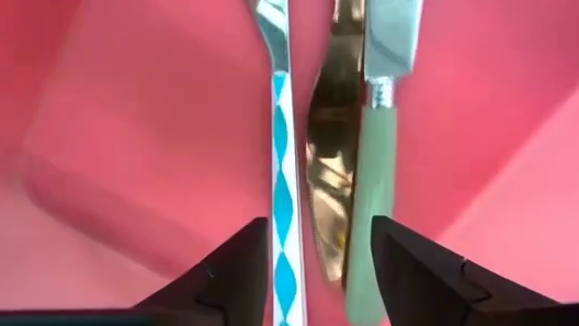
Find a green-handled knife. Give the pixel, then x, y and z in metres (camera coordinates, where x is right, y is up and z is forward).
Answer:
[370, 188], at (0.030, -0.010, 0.134)

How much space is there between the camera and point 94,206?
157 mm

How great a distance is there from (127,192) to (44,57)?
60 mm

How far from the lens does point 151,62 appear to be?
0.135 metres

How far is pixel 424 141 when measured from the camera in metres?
0.138

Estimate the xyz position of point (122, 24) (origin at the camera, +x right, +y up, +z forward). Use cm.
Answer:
(-6.1, 5.0, 13.2)

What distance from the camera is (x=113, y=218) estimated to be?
6.21 inches

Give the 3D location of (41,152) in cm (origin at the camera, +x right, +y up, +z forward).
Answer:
(-10.5, 0.5, 15.0)

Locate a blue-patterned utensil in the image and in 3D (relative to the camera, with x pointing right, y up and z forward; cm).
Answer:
[283, 199], at (-0.2, -1.4, 13.9)

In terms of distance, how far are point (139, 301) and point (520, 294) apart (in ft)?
0.536

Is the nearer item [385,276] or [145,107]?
[385,276]

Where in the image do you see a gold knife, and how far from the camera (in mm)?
[329,188], 139 mm

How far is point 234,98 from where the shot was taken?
0.137 meters

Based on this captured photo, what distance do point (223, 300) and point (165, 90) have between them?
0.101 meters

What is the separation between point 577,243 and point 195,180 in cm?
15.8

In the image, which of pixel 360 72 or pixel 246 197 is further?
pixel 246 197

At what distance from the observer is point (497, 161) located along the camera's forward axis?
0.139m

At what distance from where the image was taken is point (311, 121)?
13.3cm

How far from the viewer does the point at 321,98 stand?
13.0 cm
